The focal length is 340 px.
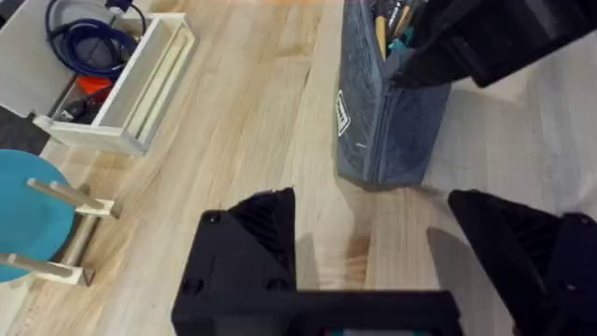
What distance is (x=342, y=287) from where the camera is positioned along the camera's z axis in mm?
275

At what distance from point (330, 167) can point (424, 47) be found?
172mm

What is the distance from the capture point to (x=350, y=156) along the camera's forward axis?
29.0 cm

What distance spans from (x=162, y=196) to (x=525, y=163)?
342mm

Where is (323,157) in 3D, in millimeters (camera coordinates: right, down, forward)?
(27, -14, 334)

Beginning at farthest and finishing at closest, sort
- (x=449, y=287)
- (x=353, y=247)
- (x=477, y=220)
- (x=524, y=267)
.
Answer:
(x=353, y=247)
(x=449, y=287)
(x=477, y=220)
(x=524, y=267)

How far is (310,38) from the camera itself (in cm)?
41.4

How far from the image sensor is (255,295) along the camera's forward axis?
0.116 m

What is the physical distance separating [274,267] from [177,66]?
37.3 centimetres

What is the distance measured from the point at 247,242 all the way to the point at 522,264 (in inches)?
4.65

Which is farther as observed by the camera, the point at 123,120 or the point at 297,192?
the point at 123,120

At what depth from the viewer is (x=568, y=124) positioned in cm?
29.8

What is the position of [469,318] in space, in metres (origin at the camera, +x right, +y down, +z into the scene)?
(0.126, 0.106, 0.246)

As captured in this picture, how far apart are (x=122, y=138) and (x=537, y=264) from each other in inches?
14.08

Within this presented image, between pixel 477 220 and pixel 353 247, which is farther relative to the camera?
pixel 353 247

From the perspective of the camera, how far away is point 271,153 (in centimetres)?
34.8

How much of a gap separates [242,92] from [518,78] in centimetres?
28.6

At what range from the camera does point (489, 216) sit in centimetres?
17.0

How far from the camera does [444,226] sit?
279 millimetres

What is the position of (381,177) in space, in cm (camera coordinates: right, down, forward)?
(6.8, 0.5, 27.2)

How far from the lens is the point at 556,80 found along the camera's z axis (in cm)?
32.1

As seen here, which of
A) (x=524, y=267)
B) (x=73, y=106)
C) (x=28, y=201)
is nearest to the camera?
(x=524, y=267)
